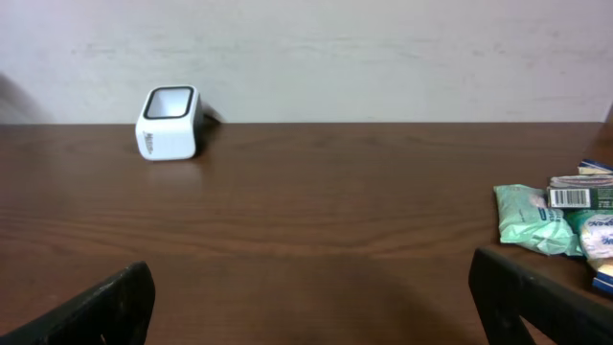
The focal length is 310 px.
From the wrist camera, does the scanner at (169, 122) show up left or right of the gripper? Reply in plain English.
In the photo, the scanner at (169, 122) is found to the left of the gripper.
How far apart are the fingertips and the packets at (550, 220) in cm? Reply in plain English.
The gap from the gripper tips to the packets at (550, 220) is around 33.0cm.
Tell me whether the jaws would still fall short of the scanner at (169, 122) once pushed 19cm along their axis. Return a boolean.
true
